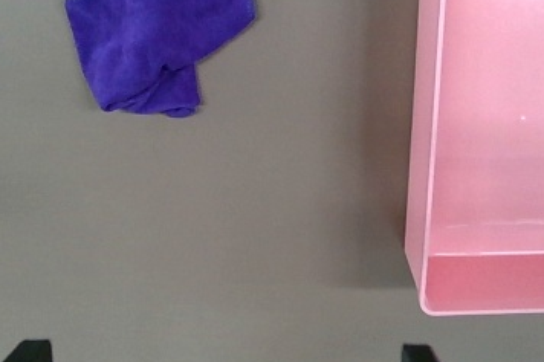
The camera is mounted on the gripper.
horizontal and vertical gripper correction for the cloth at (161,28) ... left by 3.5 inches, up by 4.7 inches
